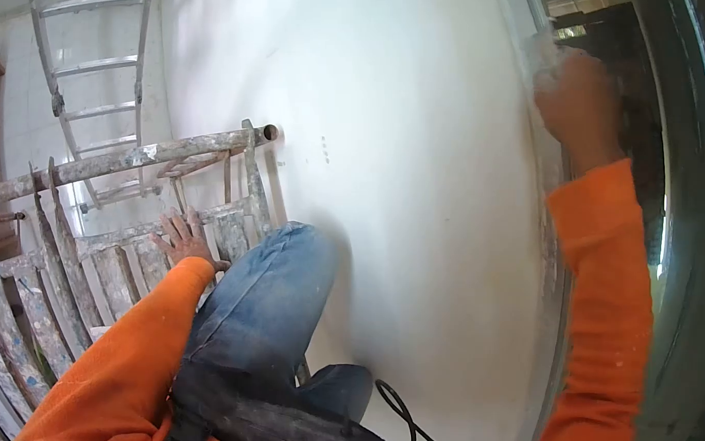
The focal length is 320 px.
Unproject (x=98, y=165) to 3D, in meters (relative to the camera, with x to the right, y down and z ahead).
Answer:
(-0.481, -0.097, 0.454)

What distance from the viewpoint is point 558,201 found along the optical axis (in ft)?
0.80

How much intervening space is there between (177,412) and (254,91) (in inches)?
31.47

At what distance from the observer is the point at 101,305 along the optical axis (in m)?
0.48

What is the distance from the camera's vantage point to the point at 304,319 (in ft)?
1.53

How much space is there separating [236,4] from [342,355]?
108.7 centimetres

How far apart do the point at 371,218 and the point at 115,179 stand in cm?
175.2

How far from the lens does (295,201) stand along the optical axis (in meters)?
0.82

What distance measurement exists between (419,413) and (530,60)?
0.72 m

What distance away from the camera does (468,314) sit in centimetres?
48.6

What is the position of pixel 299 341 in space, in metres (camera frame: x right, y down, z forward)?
(-0.079, 0.185, 0.454)

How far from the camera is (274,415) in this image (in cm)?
26.3

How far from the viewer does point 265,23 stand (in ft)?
2.20

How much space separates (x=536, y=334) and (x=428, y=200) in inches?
10.94

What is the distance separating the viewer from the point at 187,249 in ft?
1.89

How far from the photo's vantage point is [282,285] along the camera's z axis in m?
0.46

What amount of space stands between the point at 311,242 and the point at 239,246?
23.6 cm

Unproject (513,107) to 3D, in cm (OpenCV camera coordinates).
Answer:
(20.6, -13.9, 34.7)
